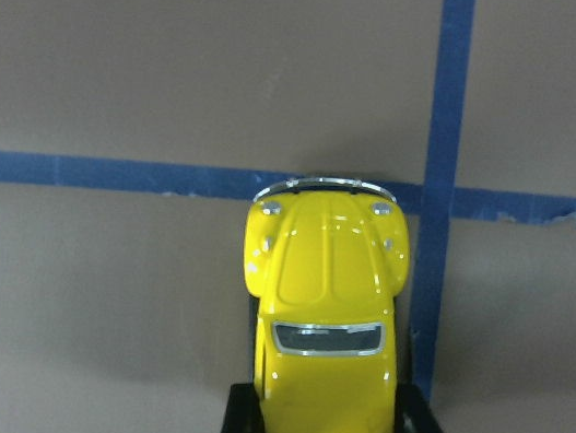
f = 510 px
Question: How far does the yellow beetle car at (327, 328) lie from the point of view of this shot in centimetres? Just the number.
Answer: 12.9

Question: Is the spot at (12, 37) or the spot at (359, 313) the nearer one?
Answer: spot at (359, 313)

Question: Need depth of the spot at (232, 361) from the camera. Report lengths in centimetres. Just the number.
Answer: 16.8

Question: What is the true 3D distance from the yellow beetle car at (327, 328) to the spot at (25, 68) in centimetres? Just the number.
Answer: 12.3

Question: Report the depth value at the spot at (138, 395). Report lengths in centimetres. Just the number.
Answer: 16.9

